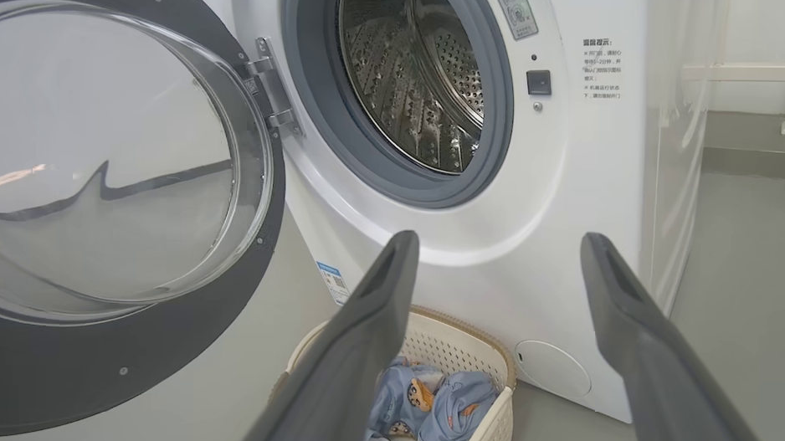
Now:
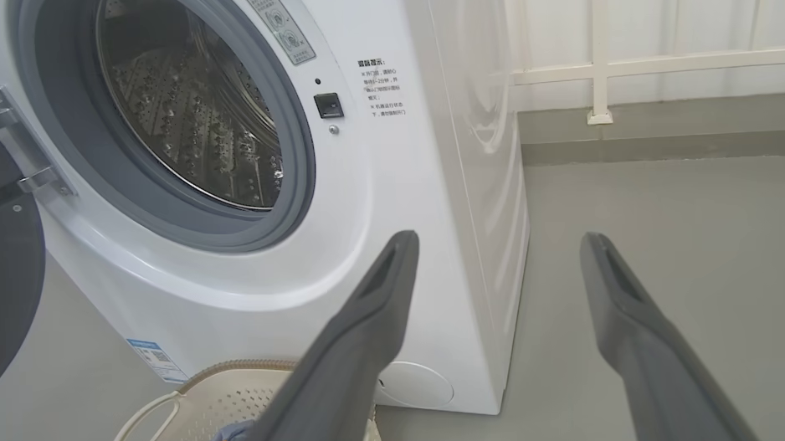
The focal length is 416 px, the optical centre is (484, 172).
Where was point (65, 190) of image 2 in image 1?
[297, 130]
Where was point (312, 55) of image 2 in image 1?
[535, 31]
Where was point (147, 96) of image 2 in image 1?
[368, 58]
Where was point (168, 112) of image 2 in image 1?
[377, 75]
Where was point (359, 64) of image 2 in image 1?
[584, 42]
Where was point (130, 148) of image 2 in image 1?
[349, 101]
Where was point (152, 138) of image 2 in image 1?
[364, 96]
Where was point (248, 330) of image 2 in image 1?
[417, 277]
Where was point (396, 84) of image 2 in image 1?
[618, 66]
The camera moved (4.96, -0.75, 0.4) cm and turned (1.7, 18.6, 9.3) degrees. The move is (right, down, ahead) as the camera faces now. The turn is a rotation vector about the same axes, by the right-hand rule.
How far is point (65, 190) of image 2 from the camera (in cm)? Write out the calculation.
In image 1: (297, 130)
Lens distortion: too large to triangulate
Depth ≈ 46.6 cm
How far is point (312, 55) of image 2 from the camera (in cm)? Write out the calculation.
In image 1: (535, 31)
Lens distortion: small
With the camera's turn undone = (535, 31) rotated by (-1.7, -18.6, -9.3) degrees = (376, 46)
Shift in x = 376 - 312 = 64 px
Pixels from centre = 376 - 484 = -108 px
Depth = (focal length · move right - pixels from centre · move ahead) / shift = (416 · 4.96 - (-108) · 0.4) / 64 = (2063.36 - (-43.2)) / 64 = 2106.56 / 64 = 32.9 cm
